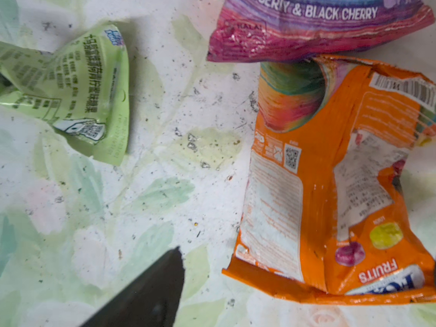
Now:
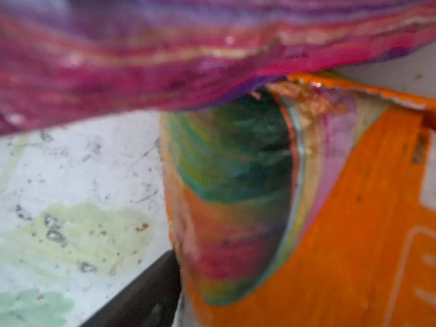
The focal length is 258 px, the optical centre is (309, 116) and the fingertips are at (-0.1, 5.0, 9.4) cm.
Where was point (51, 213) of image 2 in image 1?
[192, 132]
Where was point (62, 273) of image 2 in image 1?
[191, 168]
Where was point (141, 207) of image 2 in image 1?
[238, 131]
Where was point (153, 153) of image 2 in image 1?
[247, 102]
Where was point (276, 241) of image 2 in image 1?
[320, 102]
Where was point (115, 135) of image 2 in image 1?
[230, 92]
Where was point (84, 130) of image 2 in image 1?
[215, 89]
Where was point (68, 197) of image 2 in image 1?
[202, 124]
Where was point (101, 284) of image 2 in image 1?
[211, 176]
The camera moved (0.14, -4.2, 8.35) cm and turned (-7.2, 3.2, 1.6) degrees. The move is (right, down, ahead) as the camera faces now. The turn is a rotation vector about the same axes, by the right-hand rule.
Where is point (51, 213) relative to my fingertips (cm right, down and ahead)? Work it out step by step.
Same point in image 1: (192, 132)
Lens distortion: small
Corrected for the turn = (192, 132) rotated by (7.2, -3.2, -1.6) degrees = (174, 103)
Disparity in x = 174 - 51 = 123 px
Pixels from centre = 174 - 309 = -135 px
Depth = (focal length · move right - pixels from centre · move ahead) / disparity = (258 · 0.14 - (-135) · 8.35) / 123 = (36.12 - (-1127.25)) / 123 = 1163.37 / 123 = 9.5 cm
Right of the camera ≈ -9.5 cm
Down from the camera ≈ 3.3 cm
From the fingertips = (right, down, depth) - fingertips = (-9.5, 3.3, 9.5) - (-0.1, 5.0, 9.4) = (-9.4, -1.7, 0.1) cm
Between the fingers? no
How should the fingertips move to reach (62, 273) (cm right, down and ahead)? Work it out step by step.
Same point in image 1: (191, 168)
Lens distortion: small
Corrected for the turn = (191, 168) rotated by (7.2, -3.2, -1.6) degrees = (177, 139)
Disparity in y = 139 - 273 = -134 px
Pixels from centre = 139 - 116 = 23 px
Depth = (focal length · move down - pixels from centre · move ahead) / disparity = (258 · (-4.2) - 23 · 8.35) / (-134) = (-1083.6 - 192.05) / (-134) = -1275.65 / (-134) = 9.5 cm
Right of the camera ≈ -9.1 cm
Down from the camera ≈ 5.4 cm
From the fingertips = (right, down, depth) - fingertips = (-9.1, 5.4, 9.5) - (-0.1, 5.0, 9.4) = (-9.0, 0.4, 0.1) cm
Between the fingers? no
